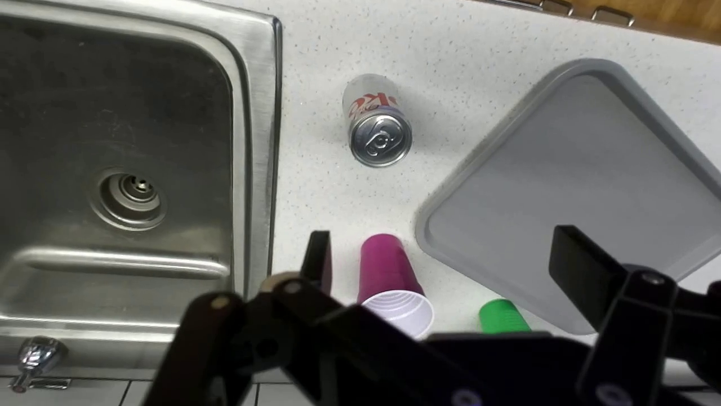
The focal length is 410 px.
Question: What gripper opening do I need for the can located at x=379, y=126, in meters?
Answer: About 0.048 meters.

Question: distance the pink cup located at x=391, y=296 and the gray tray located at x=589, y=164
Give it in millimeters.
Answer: About 293 millimeters.

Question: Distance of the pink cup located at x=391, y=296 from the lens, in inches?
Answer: About 17.7 inches.

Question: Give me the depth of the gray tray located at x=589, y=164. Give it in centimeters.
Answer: About 50.6 centimeters.

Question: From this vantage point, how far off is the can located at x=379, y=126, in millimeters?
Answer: About 340 millimeters.

